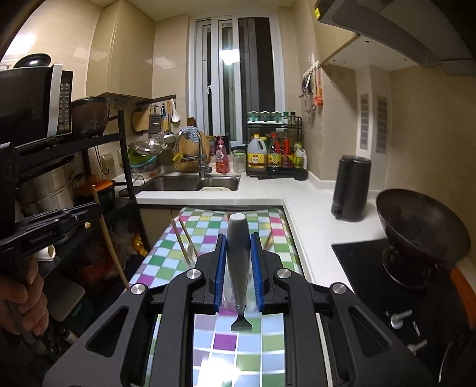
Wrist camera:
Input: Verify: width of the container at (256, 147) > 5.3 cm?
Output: yes
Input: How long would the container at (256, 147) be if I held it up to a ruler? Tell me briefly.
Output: around 25.2 cm
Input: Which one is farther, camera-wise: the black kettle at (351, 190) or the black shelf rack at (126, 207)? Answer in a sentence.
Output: The black shelf rack, it's more distant.
